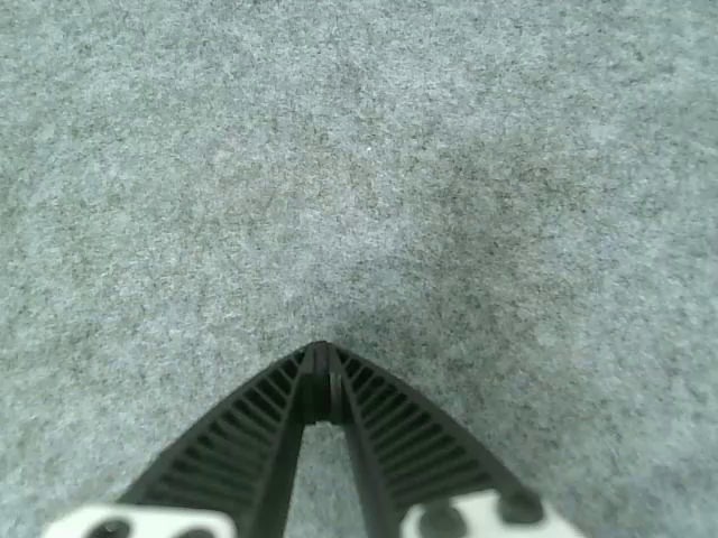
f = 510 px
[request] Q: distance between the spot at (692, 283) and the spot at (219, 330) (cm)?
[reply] Around 15.4 centimeters.
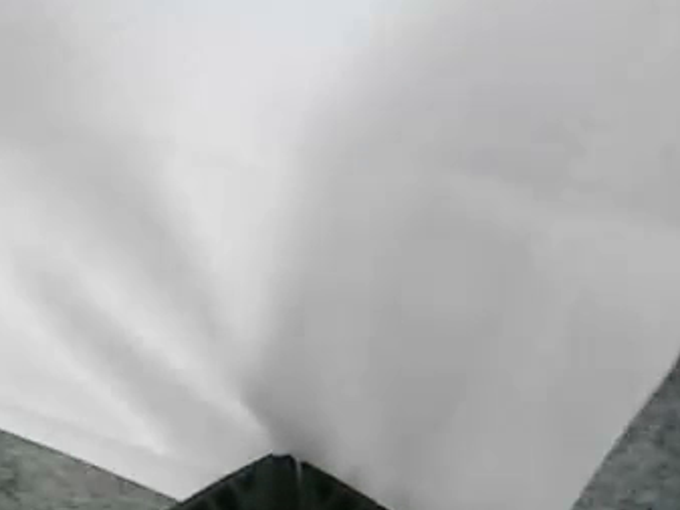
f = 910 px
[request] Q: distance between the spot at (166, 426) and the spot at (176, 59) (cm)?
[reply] Around 6.0 centimeters.
